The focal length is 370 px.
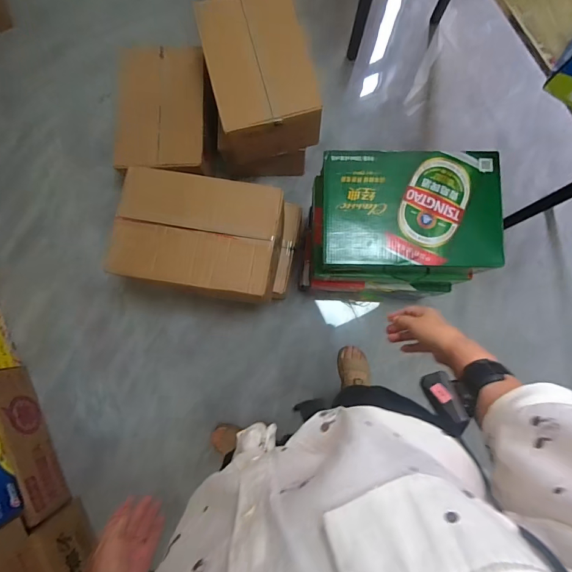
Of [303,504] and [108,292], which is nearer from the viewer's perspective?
[303,504]

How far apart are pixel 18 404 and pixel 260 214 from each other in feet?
3.225

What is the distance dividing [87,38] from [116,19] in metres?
0.149

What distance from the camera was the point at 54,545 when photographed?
108.2cm

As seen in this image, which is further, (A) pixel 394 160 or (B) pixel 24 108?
(B) pixel 24 108

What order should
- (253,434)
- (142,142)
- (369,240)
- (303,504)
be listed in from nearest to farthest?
(303,504)
(253,434)
(369,240)
(142,142)

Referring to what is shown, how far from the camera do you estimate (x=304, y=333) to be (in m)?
1.329

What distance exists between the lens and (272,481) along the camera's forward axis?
283 mm

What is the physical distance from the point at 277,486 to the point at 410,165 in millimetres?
763

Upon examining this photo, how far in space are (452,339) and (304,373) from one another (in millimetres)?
869

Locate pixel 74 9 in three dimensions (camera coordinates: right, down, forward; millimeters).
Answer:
(-869, -1136, 1515)

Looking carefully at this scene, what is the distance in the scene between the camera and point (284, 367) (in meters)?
1.317

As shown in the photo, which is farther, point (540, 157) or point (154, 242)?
point (540, 157)

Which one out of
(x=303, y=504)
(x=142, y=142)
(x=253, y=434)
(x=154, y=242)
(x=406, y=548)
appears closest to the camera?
(x=406, y=548)

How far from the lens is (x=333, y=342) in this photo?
1.296 metres

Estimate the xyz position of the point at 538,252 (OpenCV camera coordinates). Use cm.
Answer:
(92.8, -12.4, 133.6)

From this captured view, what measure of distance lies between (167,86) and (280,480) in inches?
50.91

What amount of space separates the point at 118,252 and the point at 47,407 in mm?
670

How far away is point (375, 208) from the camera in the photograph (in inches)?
33.00

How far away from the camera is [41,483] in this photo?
3.801ft

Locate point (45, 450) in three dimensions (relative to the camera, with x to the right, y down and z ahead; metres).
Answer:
(-0.764, 0.523, 1.200)

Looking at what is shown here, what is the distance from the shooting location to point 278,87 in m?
1.002

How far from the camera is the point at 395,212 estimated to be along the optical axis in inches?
32.93
